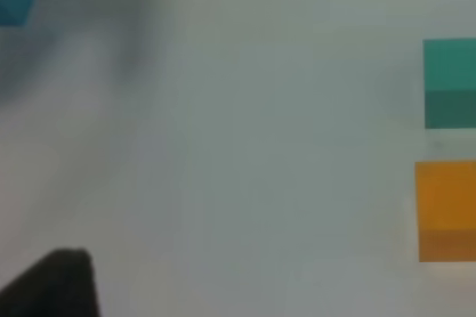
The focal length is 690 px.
Seen from the wrist camera, the orange cube at pixel (x=457, y=210) is offset from the fingertips by 7.4 cm to the right.
Seen from the wrist camera, the teal cube at pixel (x=459, y=83) is offset from the fingertips by 8.7 cm to the right.
The gripper's remaining advance to be level with the orange cube at pixel (x=457, y=210) is 19.8 cm.
